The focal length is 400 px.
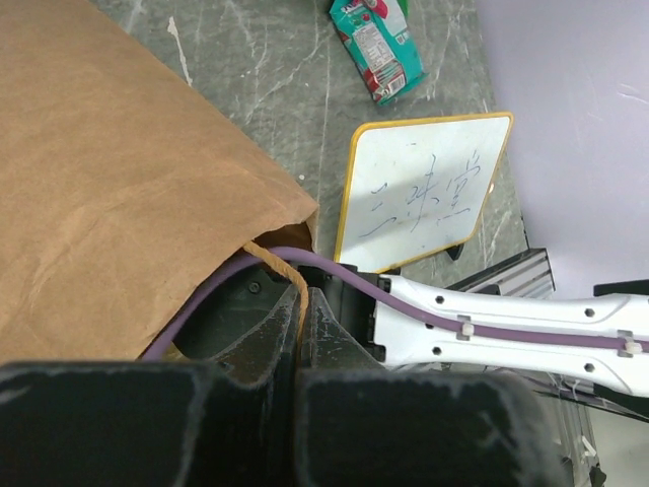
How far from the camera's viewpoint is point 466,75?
0.737m

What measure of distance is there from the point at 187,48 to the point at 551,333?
1.529 ft

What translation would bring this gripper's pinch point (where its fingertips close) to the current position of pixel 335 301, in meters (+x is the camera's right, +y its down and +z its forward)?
(0.007, 0.019, 0.122)

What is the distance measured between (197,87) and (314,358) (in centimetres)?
45.9

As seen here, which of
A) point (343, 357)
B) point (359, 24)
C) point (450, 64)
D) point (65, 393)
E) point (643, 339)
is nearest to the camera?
point (65, 393)

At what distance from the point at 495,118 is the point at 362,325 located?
1.341 ft

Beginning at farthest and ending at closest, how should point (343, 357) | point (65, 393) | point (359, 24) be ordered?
1. point (359, 24)
2. point (343, 357)
3. point (65, 393)

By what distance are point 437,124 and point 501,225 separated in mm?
369

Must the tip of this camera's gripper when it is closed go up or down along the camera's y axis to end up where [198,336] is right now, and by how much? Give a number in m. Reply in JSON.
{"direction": "down", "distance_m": 0.024}

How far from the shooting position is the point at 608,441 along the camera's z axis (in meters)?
0.880

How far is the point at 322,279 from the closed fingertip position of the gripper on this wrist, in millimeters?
123

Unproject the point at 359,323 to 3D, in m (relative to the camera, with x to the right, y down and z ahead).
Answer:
(0.024, 0.052, 0.271)

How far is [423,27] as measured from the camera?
2.234ft

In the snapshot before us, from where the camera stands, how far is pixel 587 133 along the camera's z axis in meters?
0.709

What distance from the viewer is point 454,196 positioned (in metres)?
0.574

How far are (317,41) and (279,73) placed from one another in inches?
3.48

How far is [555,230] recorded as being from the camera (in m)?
0.803

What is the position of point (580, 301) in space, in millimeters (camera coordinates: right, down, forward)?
(166, 36, 253)

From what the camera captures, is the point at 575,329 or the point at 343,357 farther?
the point at 575,329

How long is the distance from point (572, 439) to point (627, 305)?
2.629 feet

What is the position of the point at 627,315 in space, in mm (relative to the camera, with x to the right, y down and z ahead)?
(187, 42, 242)

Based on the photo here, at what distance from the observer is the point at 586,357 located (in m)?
0.244

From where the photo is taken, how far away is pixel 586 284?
0.780 meters

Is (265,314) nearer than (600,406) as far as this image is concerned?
Yes

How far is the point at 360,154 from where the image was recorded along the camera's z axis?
1.393ft

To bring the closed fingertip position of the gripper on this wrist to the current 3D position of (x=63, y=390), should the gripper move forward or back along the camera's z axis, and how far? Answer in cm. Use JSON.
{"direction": "back", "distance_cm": 11.6}
